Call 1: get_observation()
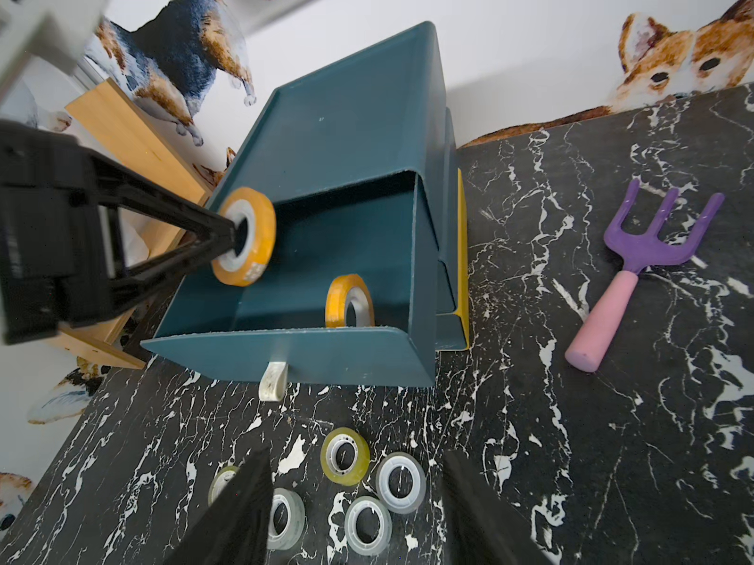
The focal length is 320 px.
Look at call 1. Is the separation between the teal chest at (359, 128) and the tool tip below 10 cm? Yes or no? no
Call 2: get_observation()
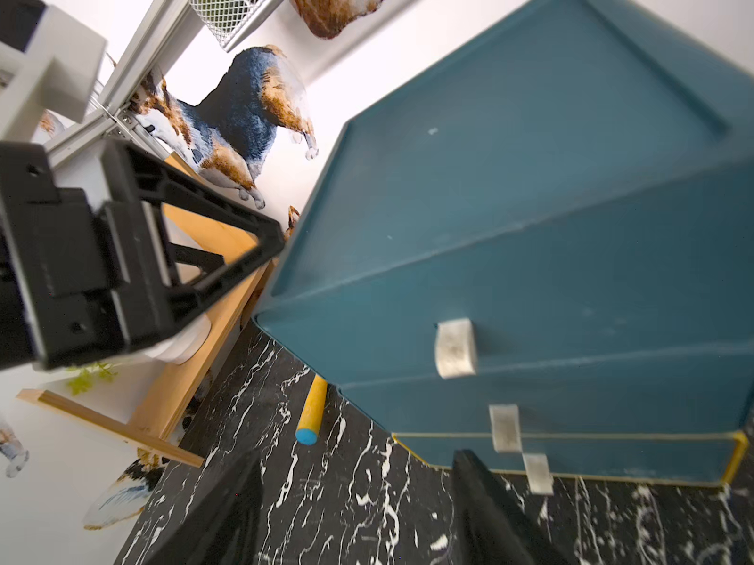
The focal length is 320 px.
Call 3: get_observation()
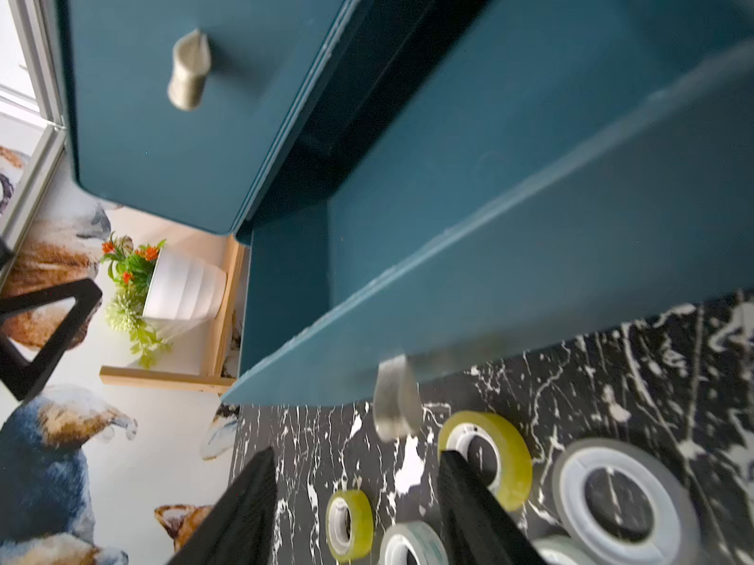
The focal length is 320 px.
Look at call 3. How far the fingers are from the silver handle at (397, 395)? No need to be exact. The straight-line distance between the gripper tips and the silver handle at (397, 395) is 2 cm.
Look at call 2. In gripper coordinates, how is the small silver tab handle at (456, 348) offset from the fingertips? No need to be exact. The arm brings its fingertips to the small silver tab handle at (456, 348) by translating the gripper 4 cm to the right, 1 cm up and 4 cm forward.
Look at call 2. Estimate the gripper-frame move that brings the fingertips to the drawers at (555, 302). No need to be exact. The fingertips will meet the drawers at (555, 302) after a gripper-frame move of 7 cm to the right, 3 cm up and 4 cm forward.
